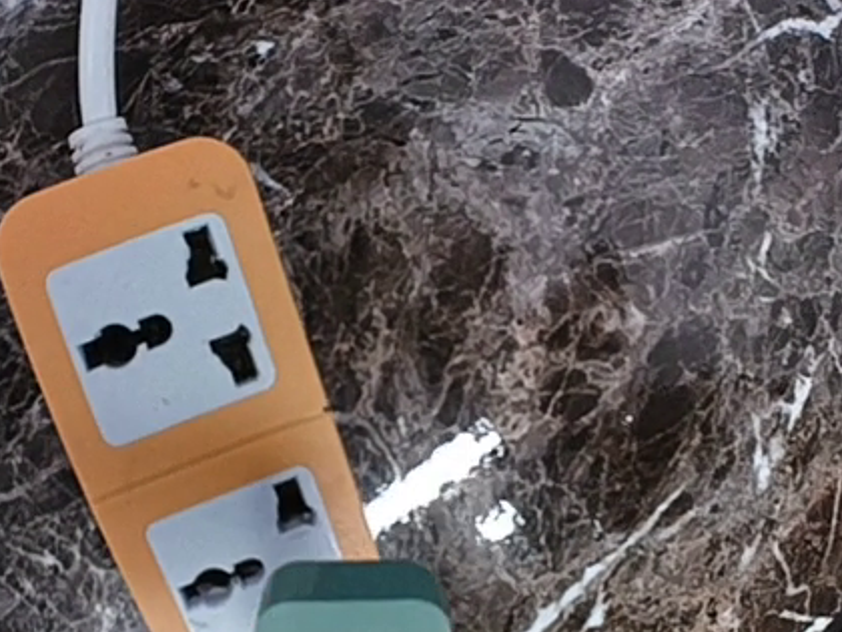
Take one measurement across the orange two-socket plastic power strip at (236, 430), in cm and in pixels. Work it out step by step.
Real size ~ 4.8 cm
Endpoints: (80, 483), (326, 401)
Size in the image = sqrt((326 - 80)**2 + (483 - 401)**2) = 259 px
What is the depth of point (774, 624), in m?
0.220
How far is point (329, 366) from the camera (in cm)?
15.9
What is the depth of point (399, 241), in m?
0.158
